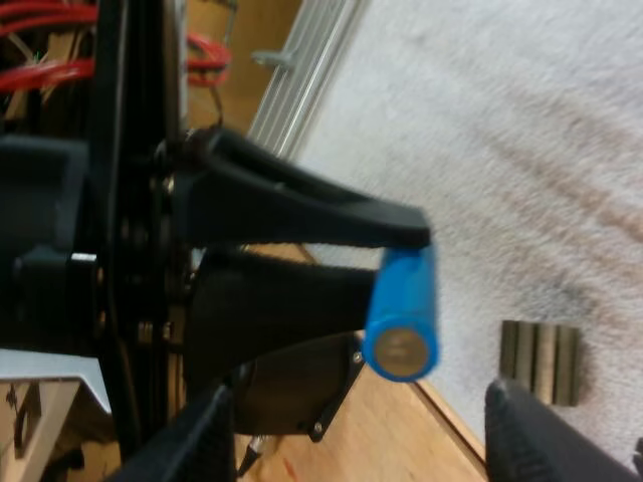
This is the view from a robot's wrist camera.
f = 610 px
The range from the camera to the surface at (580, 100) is 354 millimetres.
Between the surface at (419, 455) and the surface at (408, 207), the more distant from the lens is the surface at (419, 455).
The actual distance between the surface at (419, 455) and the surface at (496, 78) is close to 252 millimetres.
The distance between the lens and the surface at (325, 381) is 455 millimetres.
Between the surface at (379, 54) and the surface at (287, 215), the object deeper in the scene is the surface at (379, 54).
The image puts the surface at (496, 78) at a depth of 406 millimetres.
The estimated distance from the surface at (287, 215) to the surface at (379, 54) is 379 millimetres.
